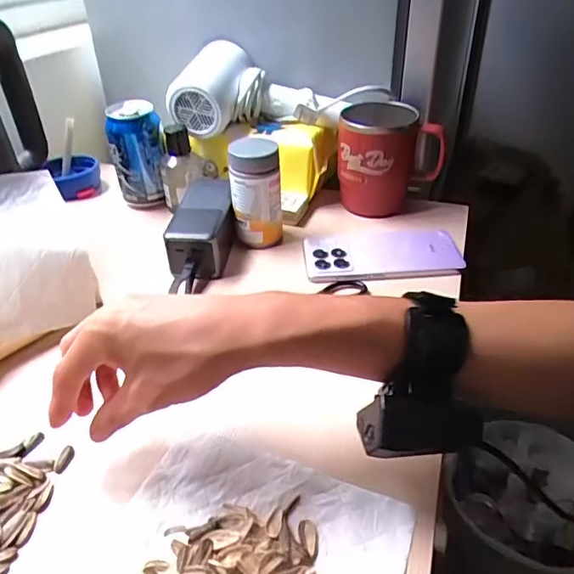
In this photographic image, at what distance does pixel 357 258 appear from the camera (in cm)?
52.1

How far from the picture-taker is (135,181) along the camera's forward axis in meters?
0.610

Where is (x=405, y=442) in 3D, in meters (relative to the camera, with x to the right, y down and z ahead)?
(0.066, 0.086, 0.288)

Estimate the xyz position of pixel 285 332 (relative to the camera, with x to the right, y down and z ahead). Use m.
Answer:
(-0.001, 0.025, 0.282)

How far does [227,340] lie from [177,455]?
0.391ft

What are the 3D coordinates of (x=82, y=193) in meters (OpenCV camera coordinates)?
(-0.268, -0.123, 0.680)

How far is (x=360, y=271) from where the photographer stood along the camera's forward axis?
0.511 meters

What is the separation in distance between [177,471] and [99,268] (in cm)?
36.9

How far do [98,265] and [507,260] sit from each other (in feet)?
3.852

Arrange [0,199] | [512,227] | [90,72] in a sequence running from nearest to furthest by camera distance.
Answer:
[0,199] < [90,72] < [512,227]

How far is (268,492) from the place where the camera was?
0.330 m

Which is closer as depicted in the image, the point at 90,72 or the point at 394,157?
the point at 394,157

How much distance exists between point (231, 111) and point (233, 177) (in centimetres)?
12.3

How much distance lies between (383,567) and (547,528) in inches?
25.90

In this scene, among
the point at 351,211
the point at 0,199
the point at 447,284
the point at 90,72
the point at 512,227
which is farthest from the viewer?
the point at 512,227

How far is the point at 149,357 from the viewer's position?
282 millimetres

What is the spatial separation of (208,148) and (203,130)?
0.083 ft

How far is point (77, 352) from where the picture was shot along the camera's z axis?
292mm

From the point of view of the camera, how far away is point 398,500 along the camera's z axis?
0.326 meters

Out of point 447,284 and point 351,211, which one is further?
point 351,211

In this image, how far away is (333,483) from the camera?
33.6cm

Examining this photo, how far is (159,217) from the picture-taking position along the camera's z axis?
634 millimetres
